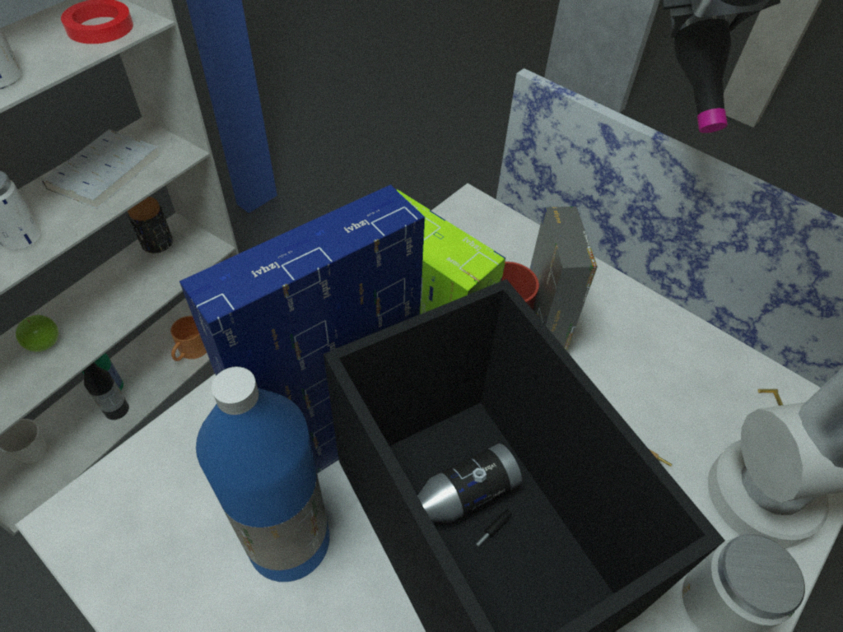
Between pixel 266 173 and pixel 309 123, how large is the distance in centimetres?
45.3

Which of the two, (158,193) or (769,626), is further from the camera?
(158,193)

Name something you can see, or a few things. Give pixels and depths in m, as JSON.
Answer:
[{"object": "bottle", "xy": [705, 66], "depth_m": 0.733}]

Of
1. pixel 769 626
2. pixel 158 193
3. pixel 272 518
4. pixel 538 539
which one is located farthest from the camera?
pixel 158 193

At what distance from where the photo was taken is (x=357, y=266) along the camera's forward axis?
1.751ft

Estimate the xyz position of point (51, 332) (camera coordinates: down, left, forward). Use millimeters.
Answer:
(36, 781, 1358)

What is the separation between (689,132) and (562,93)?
1.72 metres

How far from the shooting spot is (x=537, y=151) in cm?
109.2

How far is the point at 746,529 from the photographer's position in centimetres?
70.1

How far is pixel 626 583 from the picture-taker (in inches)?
25.08

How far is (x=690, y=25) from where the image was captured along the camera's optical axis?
735 mm

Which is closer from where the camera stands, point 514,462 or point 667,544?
point 667,544

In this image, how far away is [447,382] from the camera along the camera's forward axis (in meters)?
0.72

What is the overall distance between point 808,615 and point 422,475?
113.9cm

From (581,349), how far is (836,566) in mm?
1057

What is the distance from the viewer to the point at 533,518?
71.8 cm

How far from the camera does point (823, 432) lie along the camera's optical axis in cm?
58.8

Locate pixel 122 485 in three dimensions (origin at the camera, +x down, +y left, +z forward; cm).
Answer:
(19.2, 33.9, 72.8)
